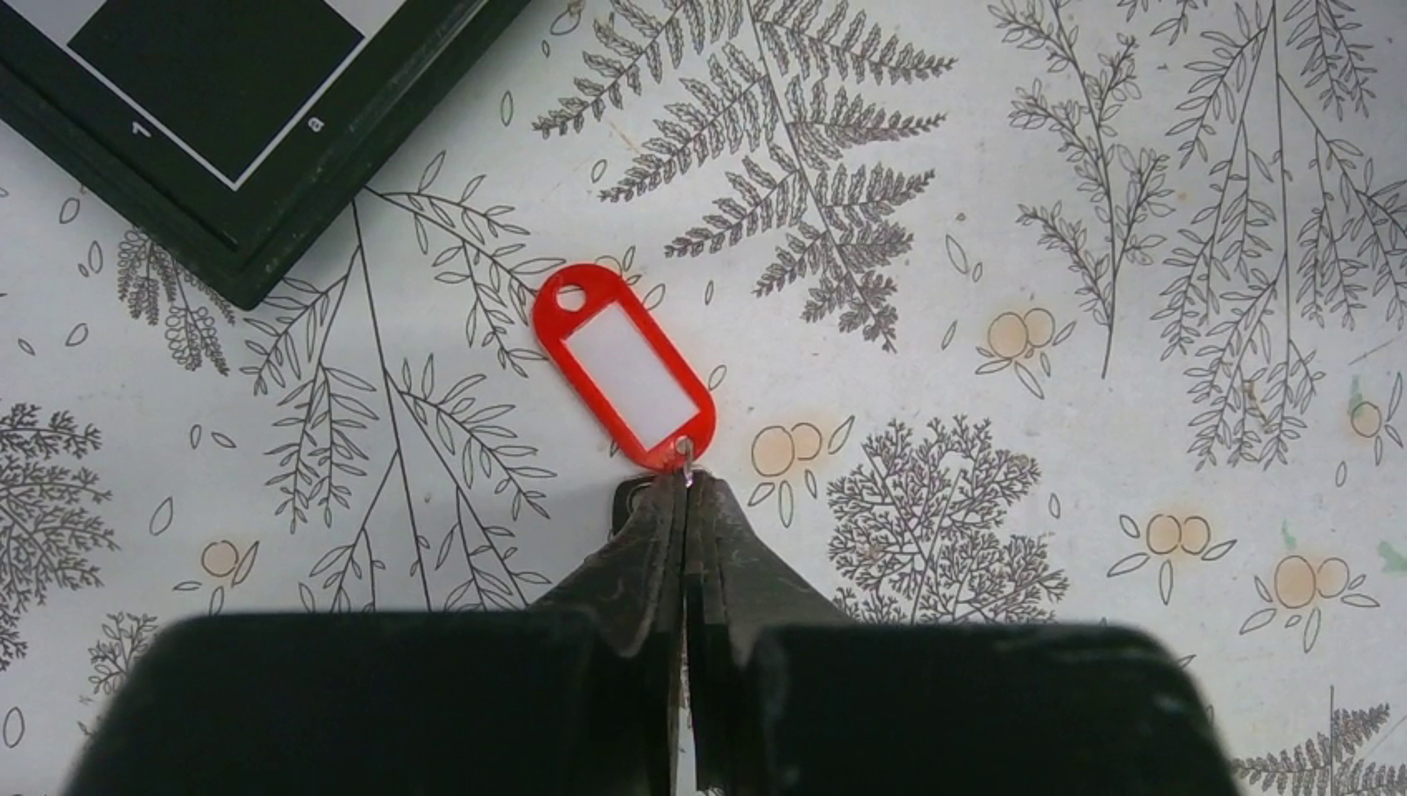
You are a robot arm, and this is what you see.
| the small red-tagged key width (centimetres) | 2 |
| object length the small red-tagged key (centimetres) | 5 |
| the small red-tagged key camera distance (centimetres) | 15 |
